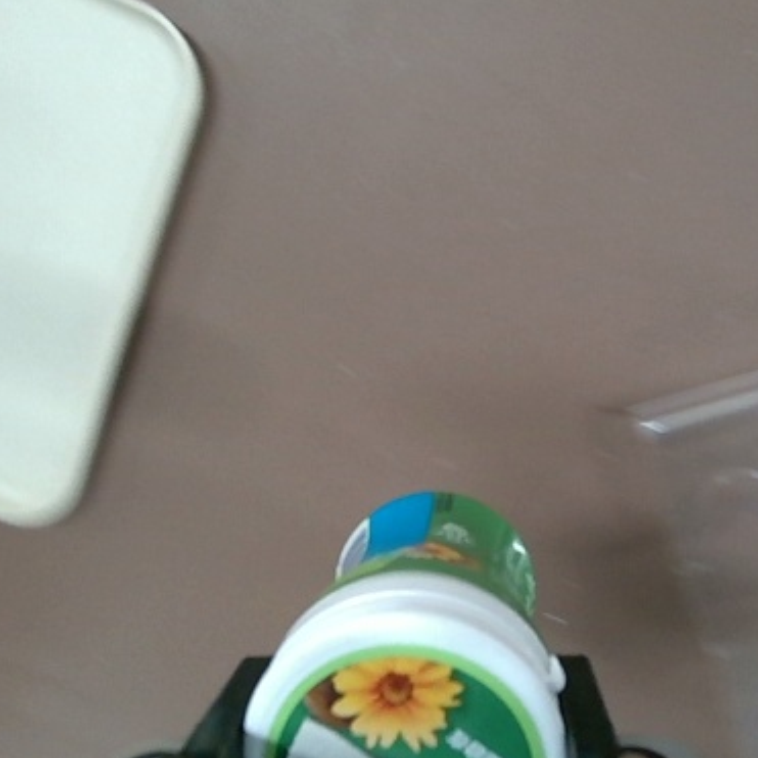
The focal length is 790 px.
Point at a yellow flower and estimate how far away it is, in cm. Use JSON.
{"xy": [391, 697], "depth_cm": 12.6}
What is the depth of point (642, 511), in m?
0.412
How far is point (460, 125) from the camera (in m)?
0.364
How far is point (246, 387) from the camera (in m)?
0.403
